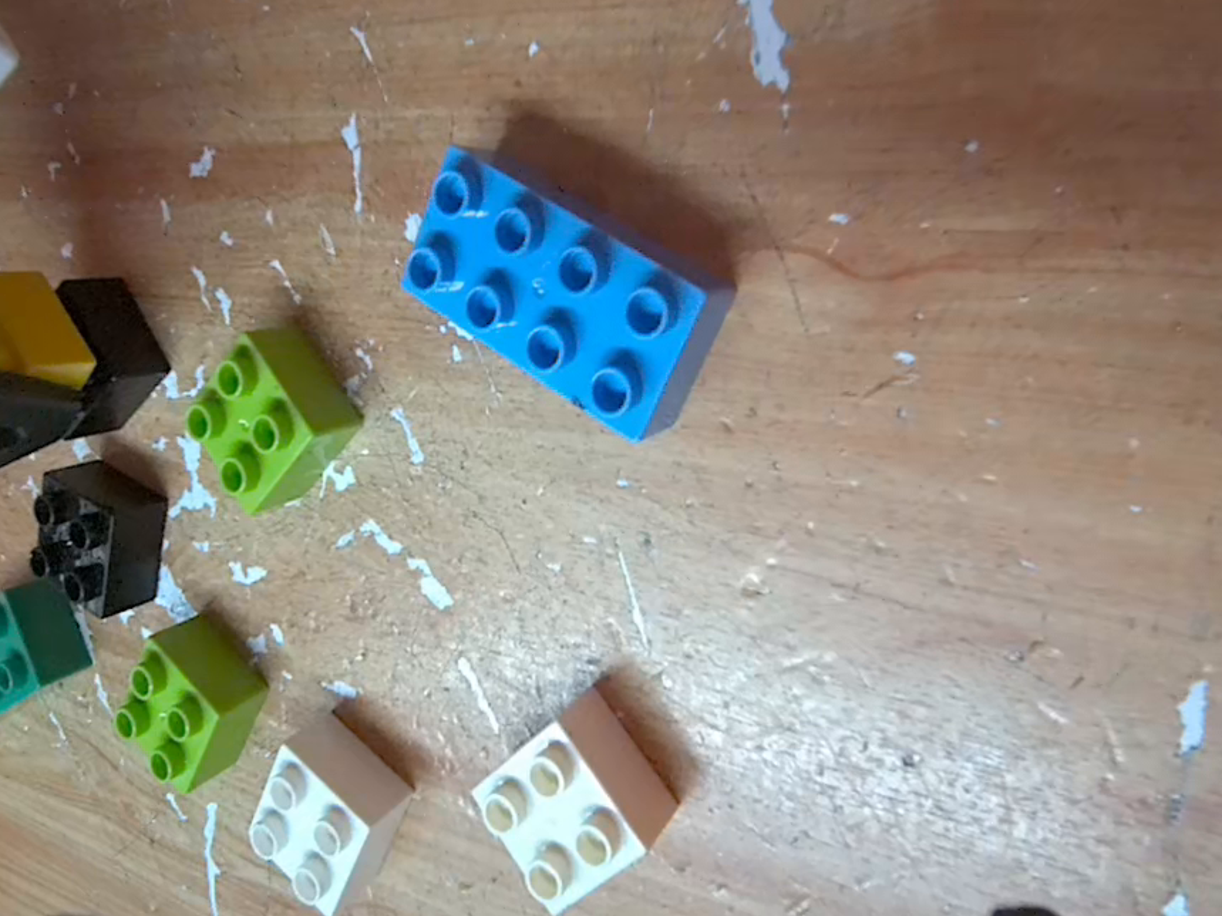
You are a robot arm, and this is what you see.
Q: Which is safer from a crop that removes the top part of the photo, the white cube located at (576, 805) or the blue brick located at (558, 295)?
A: The white cube
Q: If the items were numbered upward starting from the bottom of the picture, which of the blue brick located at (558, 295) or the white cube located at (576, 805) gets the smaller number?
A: The white cube
